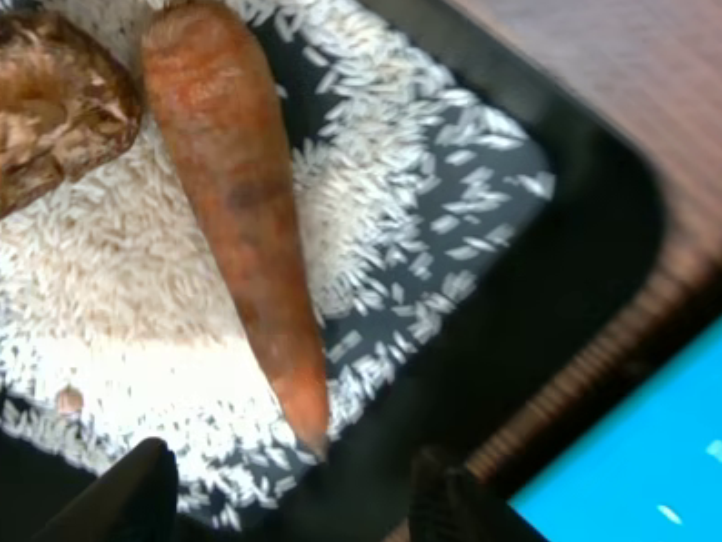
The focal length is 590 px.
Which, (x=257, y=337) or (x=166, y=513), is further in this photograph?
(x=257, y=337)

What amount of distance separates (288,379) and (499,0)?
106mm

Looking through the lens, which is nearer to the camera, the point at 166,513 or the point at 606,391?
the point at 166,513

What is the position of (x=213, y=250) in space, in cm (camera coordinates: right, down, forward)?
(-3.5, -0.5, 13.8)

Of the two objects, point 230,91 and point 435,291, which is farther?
point 435,291

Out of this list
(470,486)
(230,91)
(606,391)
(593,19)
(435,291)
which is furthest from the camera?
(606,391)

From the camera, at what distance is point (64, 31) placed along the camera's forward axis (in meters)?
0.116

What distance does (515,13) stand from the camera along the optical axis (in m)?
0.142

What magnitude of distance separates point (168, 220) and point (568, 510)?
0.545ft

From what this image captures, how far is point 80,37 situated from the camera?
4.65 inches

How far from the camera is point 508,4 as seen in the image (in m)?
0.141

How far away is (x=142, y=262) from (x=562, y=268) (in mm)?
106

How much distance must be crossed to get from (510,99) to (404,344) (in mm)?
74

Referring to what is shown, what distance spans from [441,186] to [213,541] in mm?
145

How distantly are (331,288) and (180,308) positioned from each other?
42 mm

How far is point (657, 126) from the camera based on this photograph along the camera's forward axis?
0.157 m

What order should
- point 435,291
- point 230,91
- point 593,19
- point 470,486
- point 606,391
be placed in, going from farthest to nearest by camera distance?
point 606,391, point 435,291, point 593,19, point 230,91, point 470,486

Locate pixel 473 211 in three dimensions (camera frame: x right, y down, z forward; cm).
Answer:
(2.9, -1.6, 16.0)

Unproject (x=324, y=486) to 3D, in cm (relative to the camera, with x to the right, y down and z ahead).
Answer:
(-1.2, 6.9, 19.1)

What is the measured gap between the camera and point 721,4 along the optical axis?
0.145 meters

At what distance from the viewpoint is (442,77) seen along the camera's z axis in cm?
14.3

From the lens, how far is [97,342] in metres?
0.167

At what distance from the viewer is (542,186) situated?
0.518 feet
